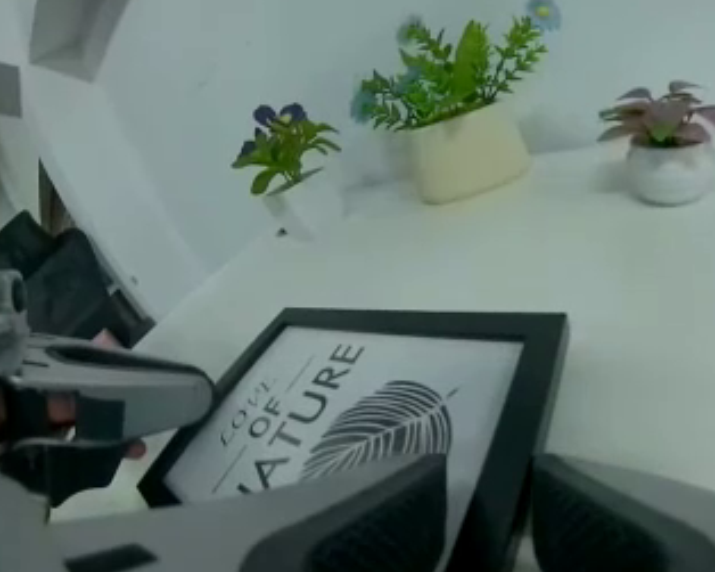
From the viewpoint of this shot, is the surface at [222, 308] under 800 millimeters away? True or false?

True.

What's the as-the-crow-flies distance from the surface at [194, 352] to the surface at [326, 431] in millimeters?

239

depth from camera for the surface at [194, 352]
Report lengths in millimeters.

346

